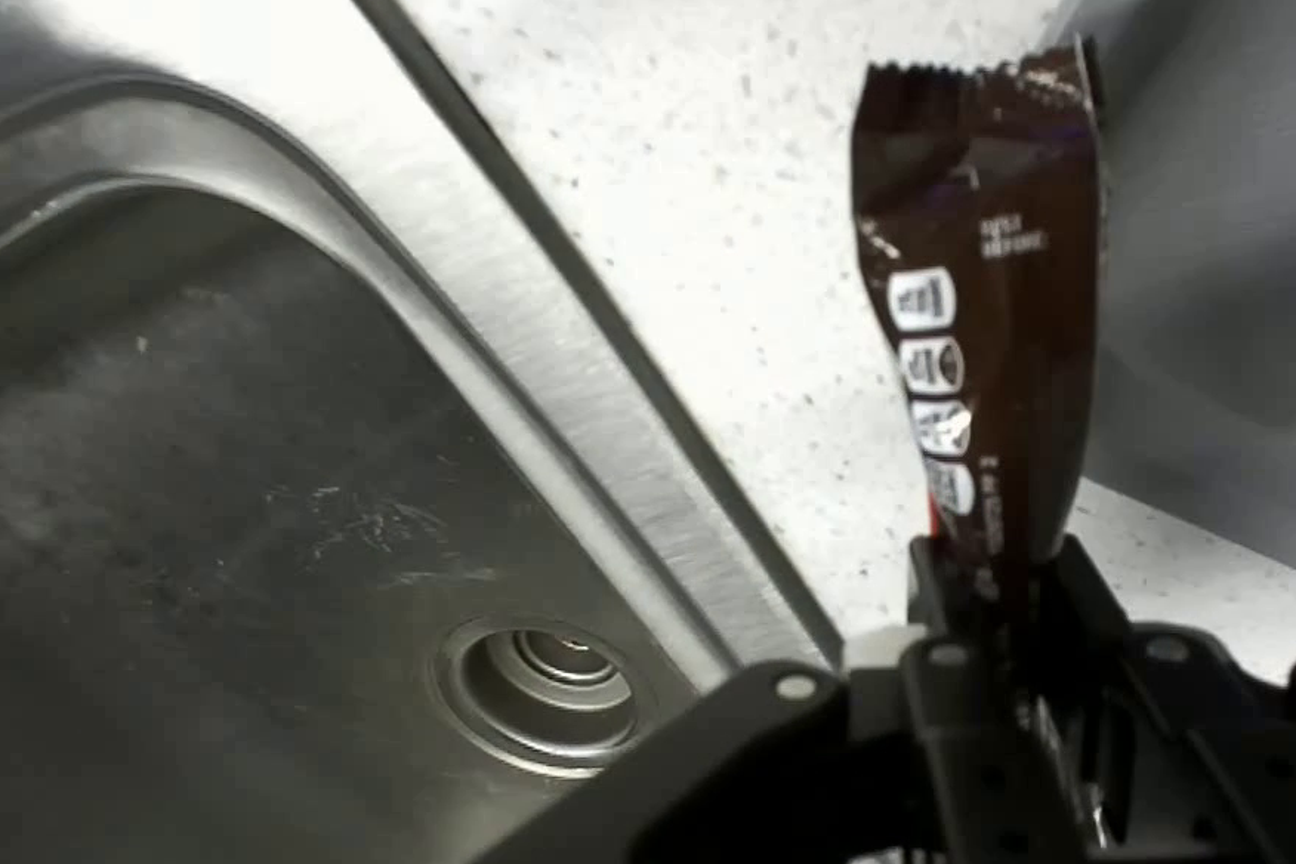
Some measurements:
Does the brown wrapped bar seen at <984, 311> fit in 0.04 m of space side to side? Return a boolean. true
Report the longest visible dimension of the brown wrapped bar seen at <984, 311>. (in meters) ~0.064 m
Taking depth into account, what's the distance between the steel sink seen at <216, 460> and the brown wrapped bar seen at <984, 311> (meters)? ~0.394 m
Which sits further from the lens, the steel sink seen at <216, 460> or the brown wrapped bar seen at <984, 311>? the steel sink
